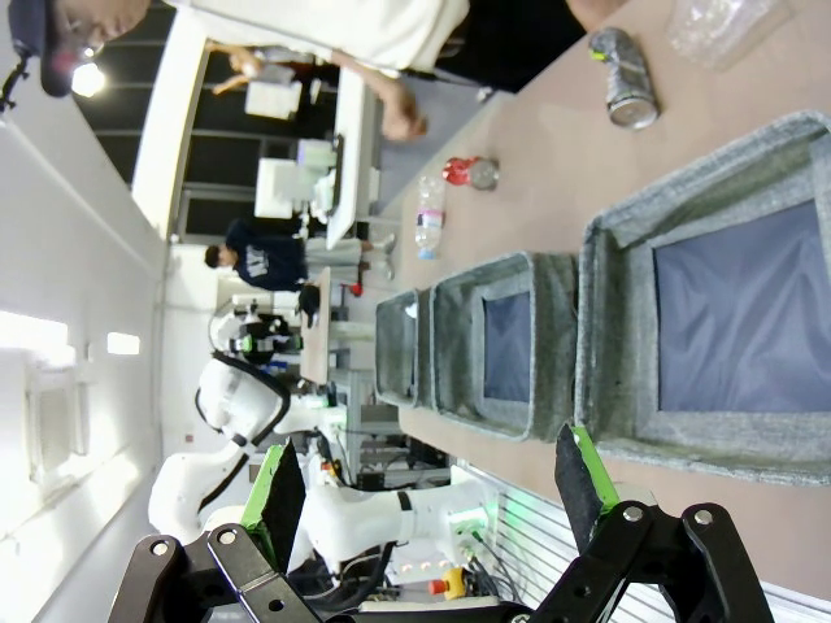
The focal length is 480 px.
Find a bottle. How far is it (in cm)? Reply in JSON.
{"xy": [431, 187], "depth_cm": 94.2}
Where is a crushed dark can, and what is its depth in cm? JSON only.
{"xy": [630, 97], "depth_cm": 39.9}
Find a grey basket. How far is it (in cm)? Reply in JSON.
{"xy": [543, 275], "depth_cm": 51.5}
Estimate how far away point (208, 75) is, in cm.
480.8
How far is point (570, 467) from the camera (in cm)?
12.8
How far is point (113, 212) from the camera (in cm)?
351.5
